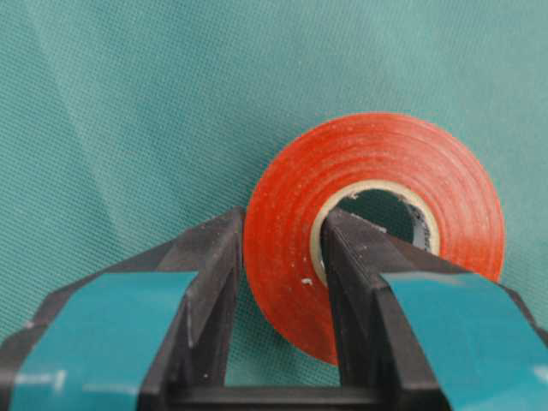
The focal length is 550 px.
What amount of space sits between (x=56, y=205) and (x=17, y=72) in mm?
47

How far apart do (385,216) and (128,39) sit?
0.10 meters

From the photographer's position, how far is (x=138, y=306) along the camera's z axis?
98 mm

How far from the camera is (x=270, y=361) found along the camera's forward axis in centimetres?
18.2

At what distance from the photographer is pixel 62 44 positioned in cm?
18.5

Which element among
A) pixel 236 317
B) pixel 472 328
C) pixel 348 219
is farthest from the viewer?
pixel 236 317

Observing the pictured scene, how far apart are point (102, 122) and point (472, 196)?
120mm

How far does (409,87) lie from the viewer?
18.6cm

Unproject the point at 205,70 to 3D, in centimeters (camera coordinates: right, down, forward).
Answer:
(-2.1, -4.5, 18.5)

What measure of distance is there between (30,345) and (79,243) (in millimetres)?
94

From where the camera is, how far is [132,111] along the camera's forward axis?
0.605ft

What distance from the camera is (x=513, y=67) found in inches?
7.35

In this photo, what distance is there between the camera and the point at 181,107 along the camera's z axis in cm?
18.5

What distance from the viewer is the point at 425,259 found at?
11.1 cm

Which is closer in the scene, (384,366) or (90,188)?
(384,366)

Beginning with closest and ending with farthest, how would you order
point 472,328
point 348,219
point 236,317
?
point 472,328, point 348,219, point 236,317

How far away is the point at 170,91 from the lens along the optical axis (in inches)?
7.29

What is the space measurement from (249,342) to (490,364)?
107 mm

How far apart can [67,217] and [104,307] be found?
0.10 meters

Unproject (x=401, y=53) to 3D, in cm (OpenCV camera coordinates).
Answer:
(4.6, -5.1, 18.6)

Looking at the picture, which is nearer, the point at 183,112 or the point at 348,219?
the point at 348,219

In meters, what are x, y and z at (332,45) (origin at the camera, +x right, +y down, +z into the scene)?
(0.023, -0.054, 0.186)

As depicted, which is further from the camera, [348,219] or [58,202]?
[58,202]
